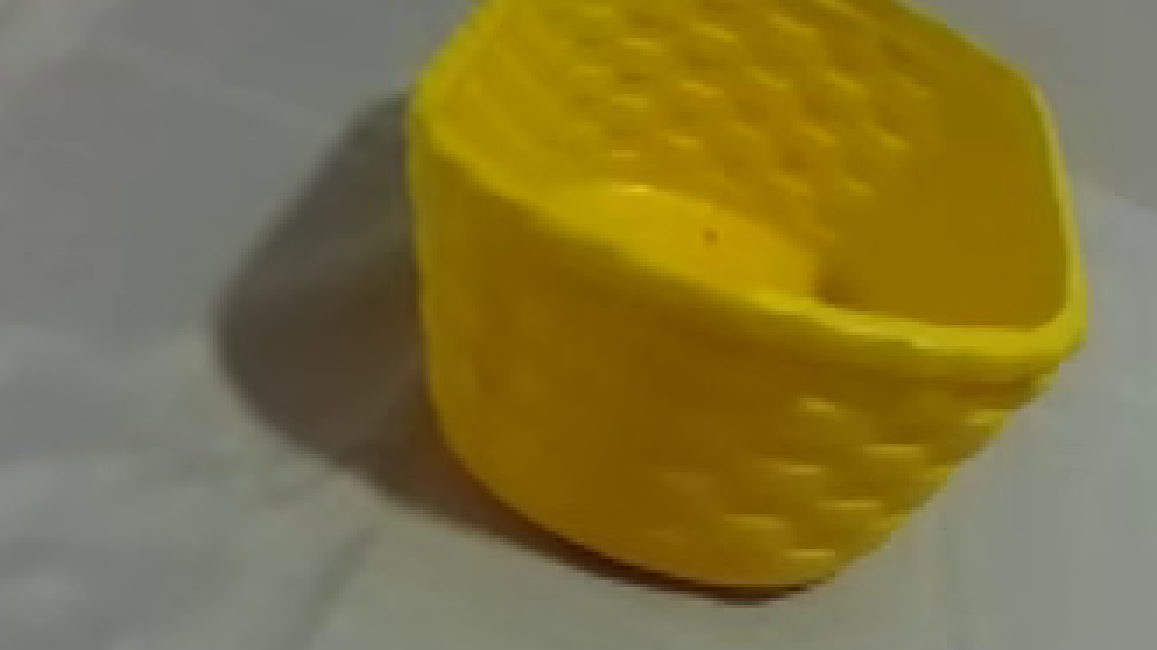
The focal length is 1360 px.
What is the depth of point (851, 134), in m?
0.513
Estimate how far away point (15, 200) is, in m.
0.446
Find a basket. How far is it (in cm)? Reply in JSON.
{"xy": [746, 225], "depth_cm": 53.5}
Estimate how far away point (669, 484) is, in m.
0.354
